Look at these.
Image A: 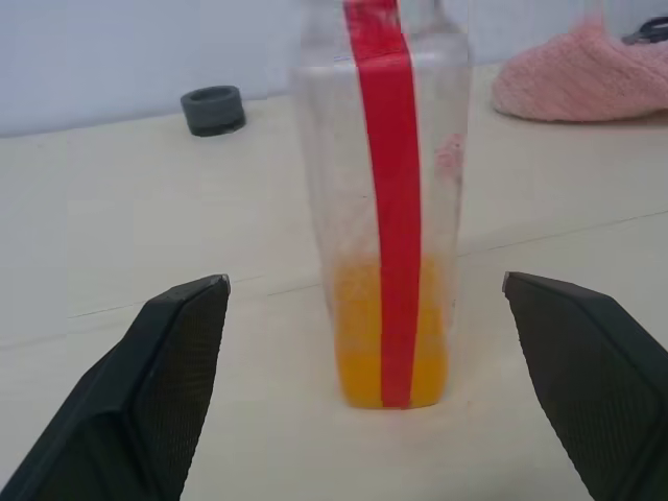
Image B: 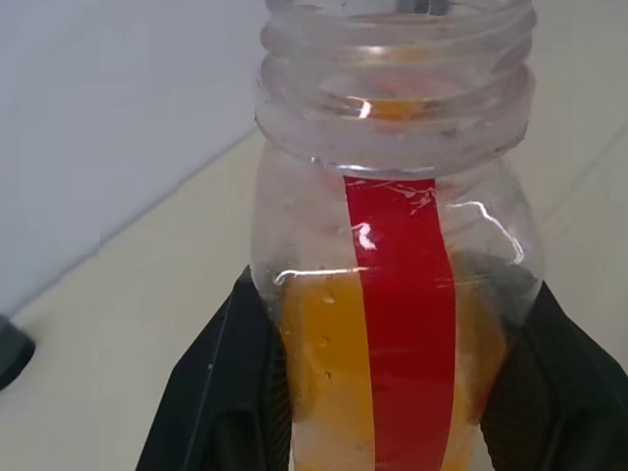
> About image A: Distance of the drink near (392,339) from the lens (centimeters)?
roughly 13.0 cm
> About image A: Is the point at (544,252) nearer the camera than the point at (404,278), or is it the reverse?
the point at (404,278)
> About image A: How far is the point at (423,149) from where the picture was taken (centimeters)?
roughly 9.7 cm
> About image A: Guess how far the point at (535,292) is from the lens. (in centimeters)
roughly 9.0 cm
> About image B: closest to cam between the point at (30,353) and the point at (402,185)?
the point at (402,185)
